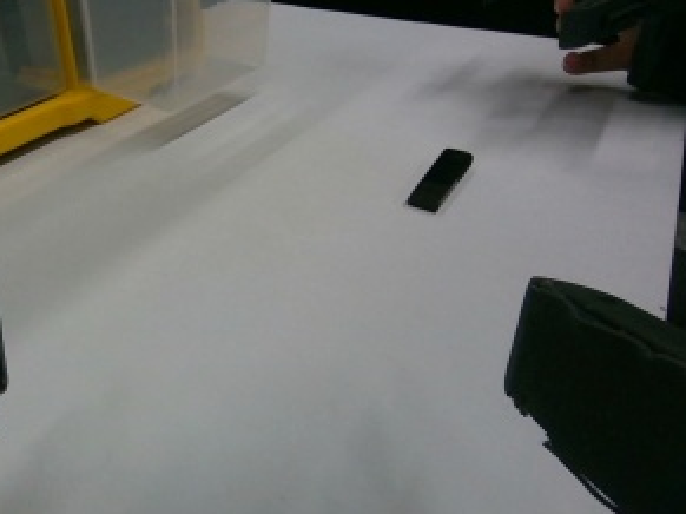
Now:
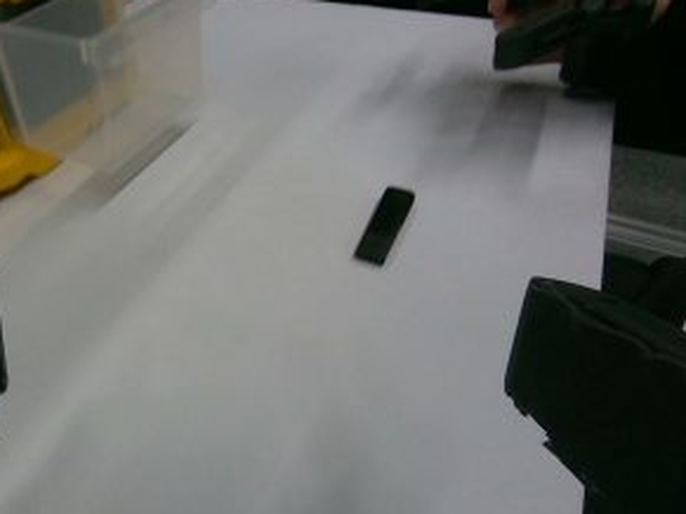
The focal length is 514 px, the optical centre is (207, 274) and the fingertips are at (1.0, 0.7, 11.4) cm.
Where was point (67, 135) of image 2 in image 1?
[134, 87]
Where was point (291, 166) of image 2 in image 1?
[346, 131]
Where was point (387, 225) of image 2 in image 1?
[443, 178]
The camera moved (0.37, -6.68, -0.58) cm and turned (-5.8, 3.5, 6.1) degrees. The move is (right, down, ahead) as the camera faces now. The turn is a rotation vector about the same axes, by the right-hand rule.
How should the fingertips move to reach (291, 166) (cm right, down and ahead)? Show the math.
In image 1: (346, 131)
Lens distortion: small
With the camera's turn undone = (346, 131) rotated by (5.8, -3.5, -6.1) degrees = (298, 63)
Disparity in y = 63 - 166 = -103 px
Pixels from centre = 63 - 274 = -211 px
Depth = (focal length * move down - pixels from centre * move ahead) / disparity = (514 * (-6.68) - (-211) * (-0.58)) / (-103) = (-3433.52 - 122.38) / (-103) = -3555.9 / (-103) = 34.5 cm
Right of the camera = (x - centre x) * depth / focal length = (291 - 207) * 34.5 / 514 = 5.6 cm
Down from the camera = (y - centre y) * depth / focal length = (166 - 274) * 34.5 / 514 = -7.2 cm
From the fingertips = (right, down, depth) - fingertips = (5.6, -7.2, 34.5) - (1.0, 0.7, 11.4) = (4.6, -7.9, 23.1) cm
Between the fingers? no
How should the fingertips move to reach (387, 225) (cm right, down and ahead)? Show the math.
In image 1: (443, 178)
Lens distortion: small
With the camera's turn undone = (443, 178) rotated by (5.8, -3.5, -6.1) degrees = (397, 103)
Disparity in y = 103 - 225 = -122 px
Pixels from centre = 103 - 274 = -171 px
Depth = (focal length * move down - pixels from centre * move ahead) / disparity = (514 * (-6.68) - (-171) * (-0.58)) / (-122) = (-3433.52 - 99.18) / (-122) = -3532.7 / (-122) = 29.0 cm
Right of the camera = (x - centre x) * depth / focal length = (387 - 207) * 29.0 / 514 = 10.2 cm
Down from the camera = (y - centre y) * depth / focal length = (225 - 274) * 29.0 / 514 = -2.8 cm
From the fingertips = (right, down, depth) - fingertips = (10.2, -2.8, 29.0) - (1.0, 0.7, 11.4) = (9.2, -3.5, 17.6) cm
Between the fingers? no
